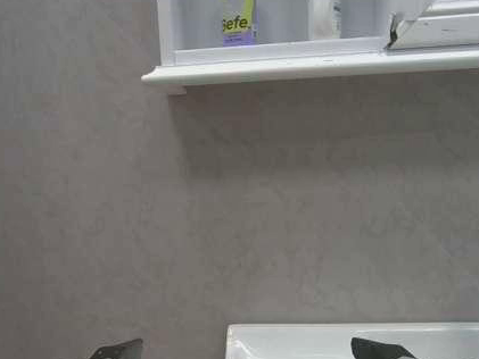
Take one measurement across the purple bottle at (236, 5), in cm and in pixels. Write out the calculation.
Physical span ≈ 4.1 cm
Endpoints: (222, 6), (255, 5)
Apparent span = √((255 - 222)² + (6 - 5)²) = 33 px
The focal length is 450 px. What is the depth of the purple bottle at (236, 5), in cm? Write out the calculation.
Distance = focal length · physical span / apparent span = 450 · 4.1 / 33 = 55.9 cm
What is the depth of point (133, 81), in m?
0.669
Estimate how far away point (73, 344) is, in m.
0.781
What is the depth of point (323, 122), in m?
0.650
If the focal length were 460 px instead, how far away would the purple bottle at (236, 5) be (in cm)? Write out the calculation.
Distance = focal length · physical span / apparent span = 460 · 4.1 / 33 = 57.2 cm
